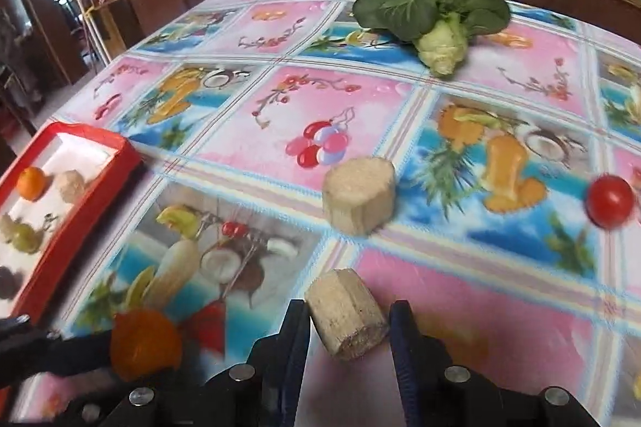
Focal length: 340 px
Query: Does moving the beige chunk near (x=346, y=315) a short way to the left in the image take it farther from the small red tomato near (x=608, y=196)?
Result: yes
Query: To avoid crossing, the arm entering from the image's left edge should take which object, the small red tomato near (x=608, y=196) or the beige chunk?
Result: the beige chunk
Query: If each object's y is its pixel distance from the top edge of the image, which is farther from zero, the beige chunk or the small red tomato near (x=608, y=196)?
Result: the beige chunk
